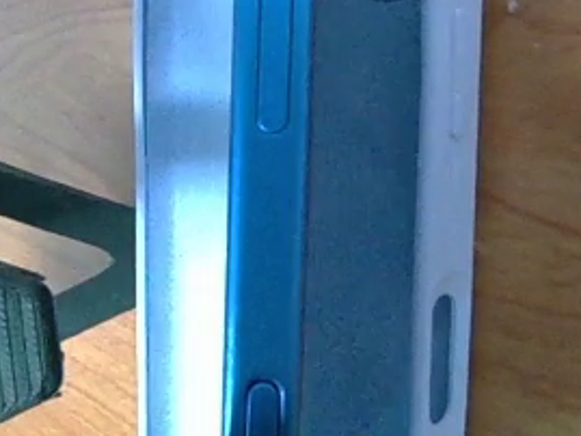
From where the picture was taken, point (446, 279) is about 0.119 meters away.
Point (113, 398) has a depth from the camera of 0.211 meters.
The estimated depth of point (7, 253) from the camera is 0.259 meters.
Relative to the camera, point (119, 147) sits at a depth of 0.198 meters.
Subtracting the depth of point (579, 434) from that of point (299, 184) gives -0.037 meters.
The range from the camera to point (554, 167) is 0.115 meters.
